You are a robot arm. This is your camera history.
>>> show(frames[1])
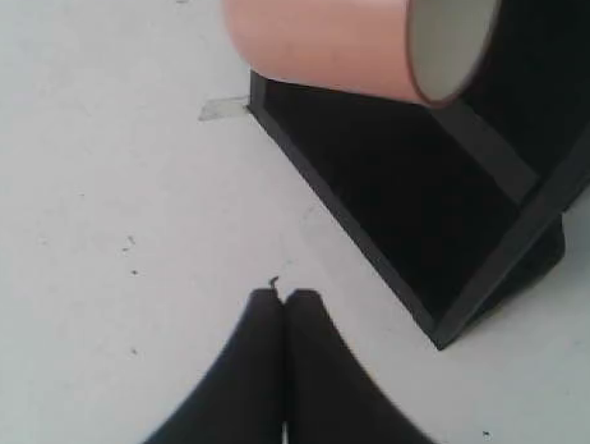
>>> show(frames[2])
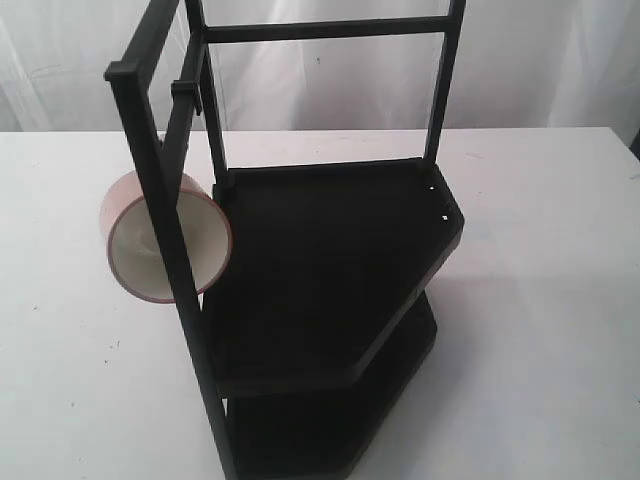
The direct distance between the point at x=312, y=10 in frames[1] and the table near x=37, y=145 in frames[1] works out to 29.0 centimetres.
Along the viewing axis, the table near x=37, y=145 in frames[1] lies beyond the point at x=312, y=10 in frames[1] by 21.7 centimetres.
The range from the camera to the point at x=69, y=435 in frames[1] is 34.7 centimetres.
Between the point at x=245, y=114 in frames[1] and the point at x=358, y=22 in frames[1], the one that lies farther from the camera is the point at x=245, y=114 in frames[1].
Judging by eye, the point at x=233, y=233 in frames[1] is 41.9 centimetres from the camera.
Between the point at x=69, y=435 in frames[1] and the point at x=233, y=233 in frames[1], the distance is 15.1 centimetres.
